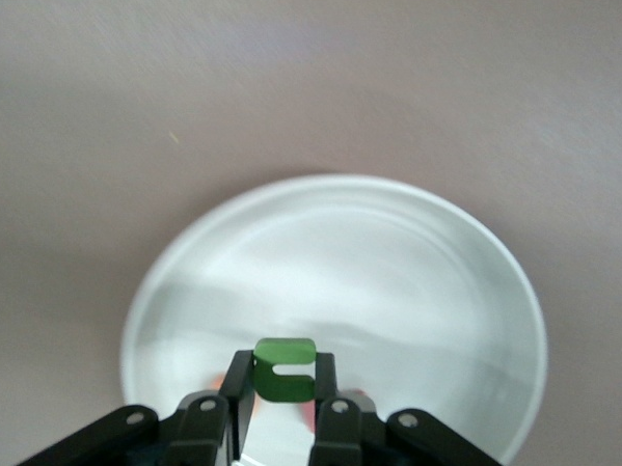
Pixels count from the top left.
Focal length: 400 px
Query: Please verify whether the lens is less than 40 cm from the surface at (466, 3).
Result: Yes
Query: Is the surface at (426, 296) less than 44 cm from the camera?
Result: Yes
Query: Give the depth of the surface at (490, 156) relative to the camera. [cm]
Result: 18.9
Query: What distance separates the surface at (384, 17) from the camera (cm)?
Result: 17.3
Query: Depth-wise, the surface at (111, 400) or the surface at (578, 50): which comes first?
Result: surface at (578, 50)
